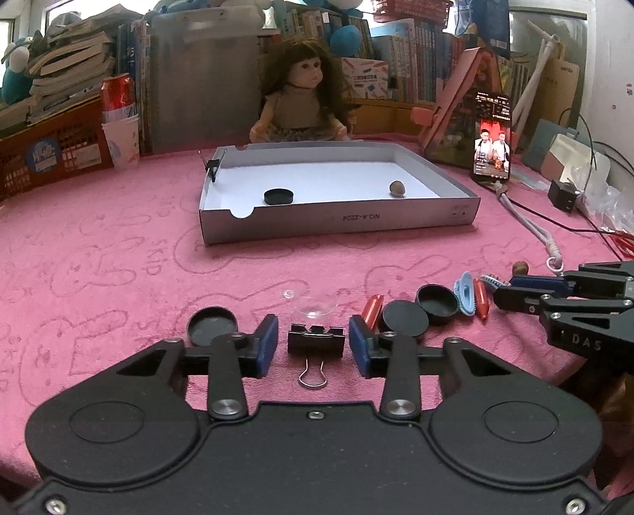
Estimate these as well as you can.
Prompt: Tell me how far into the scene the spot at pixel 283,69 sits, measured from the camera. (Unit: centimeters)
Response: Maybe 45.9 cm.

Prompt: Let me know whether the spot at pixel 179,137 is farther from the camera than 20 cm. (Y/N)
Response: Y.

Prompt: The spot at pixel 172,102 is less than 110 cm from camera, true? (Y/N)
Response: Y.

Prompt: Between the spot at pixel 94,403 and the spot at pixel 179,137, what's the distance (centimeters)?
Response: The distance is about 59.7 cm.

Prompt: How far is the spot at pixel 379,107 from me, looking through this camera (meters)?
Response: About 0.625 m.

